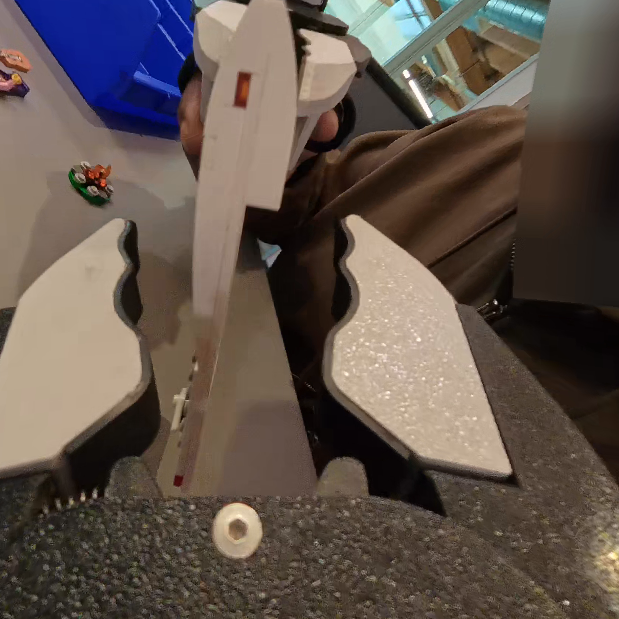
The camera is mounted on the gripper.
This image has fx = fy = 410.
Measured from the camera, the spot at pixel (427, 415) is 3.0 inches away.
Seen from the camera, the spot at pixel (366, 271) lies at a depth of 4.1 inches.
Along the camera's viewing axis, the spot at pixel (525, 558) is 2.4 inches out.
Relative to the spot at pixel (134, 394), the spot at pixel (140, 185) is further back by 9.9 inches.
The distance from the spot at pixel (409, 583) to the spot at pixel (134, 394) is 1.8 inches.
The range from the camera to the spot at pixel (29, 128) is 9.2 inches.
Along the camera's viewing axis, the spot at pixel (409, 583) is 2.1 inches out.
Straight-line distance, the spot at pixel (525, 558) to the spot at pixel (140, 185): 13.3 inches.
